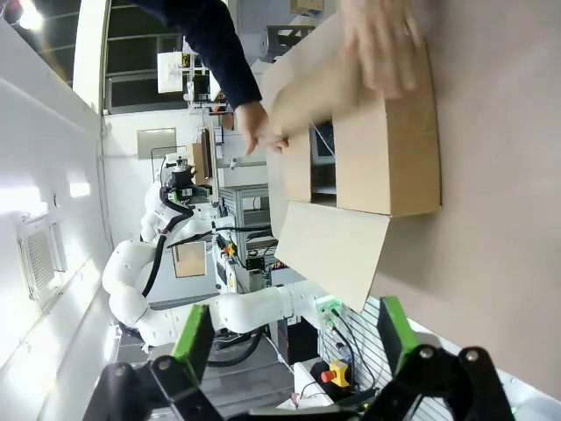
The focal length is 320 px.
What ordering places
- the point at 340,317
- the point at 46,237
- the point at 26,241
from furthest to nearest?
the point at 46,237 → the point at 26,241 → the point at 340,317

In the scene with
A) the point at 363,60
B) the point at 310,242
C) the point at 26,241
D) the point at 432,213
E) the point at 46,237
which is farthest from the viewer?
the point at 46,237

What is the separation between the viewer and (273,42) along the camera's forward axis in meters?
2.203

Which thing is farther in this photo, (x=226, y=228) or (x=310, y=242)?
(x=226, y=228)

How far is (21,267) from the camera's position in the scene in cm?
197.9

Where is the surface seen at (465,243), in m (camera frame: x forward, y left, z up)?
(0.378, -0.242, -0.035)

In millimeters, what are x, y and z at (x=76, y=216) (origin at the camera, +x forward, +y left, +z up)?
(3491, 2676, 13)

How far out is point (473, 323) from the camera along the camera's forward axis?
14.45 inches

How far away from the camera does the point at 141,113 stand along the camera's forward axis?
488.7 centimetres

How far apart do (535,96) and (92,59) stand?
574.5cm

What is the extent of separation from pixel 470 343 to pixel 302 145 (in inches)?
17.40

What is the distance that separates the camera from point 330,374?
93.7 cm

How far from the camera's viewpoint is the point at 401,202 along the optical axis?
14.78 inches

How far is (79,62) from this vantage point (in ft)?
13.285

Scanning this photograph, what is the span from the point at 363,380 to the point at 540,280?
760mm

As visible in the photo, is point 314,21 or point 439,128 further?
point 314,21

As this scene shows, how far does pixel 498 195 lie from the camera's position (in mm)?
322

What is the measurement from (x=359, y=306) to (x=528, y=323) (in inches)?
8.62

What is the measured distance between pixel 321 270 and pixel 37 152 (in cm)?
337.7

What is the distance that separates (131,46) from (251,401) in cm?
583.3

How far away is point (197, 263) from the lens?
12.391 ft

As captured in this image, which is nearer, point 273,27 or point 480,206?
point 480,206

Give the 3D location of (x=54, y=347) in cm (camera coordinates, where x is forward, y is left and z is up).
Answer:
(222.0, 212.7, -120.6)
